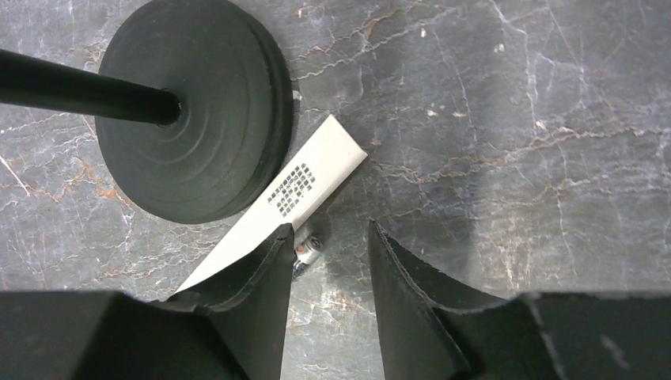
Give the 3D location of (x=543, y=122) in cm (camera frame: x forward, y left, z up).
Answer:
(12.9, -7.9, 2.6)

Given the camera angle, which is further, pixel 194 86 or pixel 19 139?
pixel 19 139

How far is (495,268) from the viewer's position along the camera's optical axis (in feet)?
0.453

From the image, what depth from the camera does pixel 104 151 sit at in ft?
0.615

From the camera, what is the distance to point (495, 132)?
0.135 meters

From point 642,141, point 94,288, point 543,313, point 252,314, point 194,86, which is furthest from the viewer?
point 94,288

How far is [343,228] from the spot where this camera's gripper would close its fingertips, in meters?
0.011

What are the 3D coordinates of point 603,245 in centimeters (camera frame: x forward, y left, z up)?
(12.5, -10.0, -2.0)

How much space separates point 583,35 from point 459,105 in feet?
0.157

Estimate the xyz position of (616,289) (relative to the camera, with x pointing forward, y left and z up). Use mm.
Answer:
(125, -104, -36)

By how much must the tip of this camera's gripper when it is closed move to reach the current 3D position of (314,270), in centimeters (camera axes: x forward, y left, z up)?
(1.6, 0.8, -2.1)

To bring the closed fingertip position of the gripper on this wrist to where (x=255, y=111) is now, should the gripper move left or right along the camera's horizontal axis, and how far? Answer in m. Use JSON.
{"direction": "left", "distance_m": 0.033}

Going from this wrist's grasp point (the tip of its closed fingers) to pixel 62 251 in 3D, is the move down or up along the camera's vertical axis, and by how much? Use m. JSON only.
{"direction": "down", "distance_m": 0.023}

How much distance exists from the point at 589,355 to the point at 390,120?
4.97 inches

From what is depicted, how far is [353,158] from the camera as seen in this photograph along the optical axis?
0.150m

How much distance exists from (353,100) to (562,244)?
10.2cm

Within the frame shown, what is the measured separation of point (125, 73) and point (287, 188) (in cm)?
10.5

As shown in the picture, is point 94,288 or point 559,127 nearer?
point 559,127

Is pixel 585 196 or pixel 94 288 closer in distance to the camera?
pixel 585 196

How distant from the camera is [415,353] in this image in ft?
0.214

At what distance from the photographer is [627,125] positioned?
120 millimetres

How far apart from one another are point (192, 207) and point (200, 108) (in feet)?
0.159

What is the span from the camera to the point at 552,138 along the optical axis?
0.420 feet

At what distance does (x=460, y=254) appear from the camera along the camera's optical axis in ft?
0.466

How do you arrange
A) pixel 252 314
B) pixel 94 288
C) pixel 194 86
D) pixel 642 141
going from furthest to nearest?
pixel 94 288, pixel 194 86, pixel 642 141, pixel 252 314

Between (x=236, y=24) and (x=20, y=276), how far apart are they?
246 mm

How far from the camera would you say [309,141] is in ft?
0.516
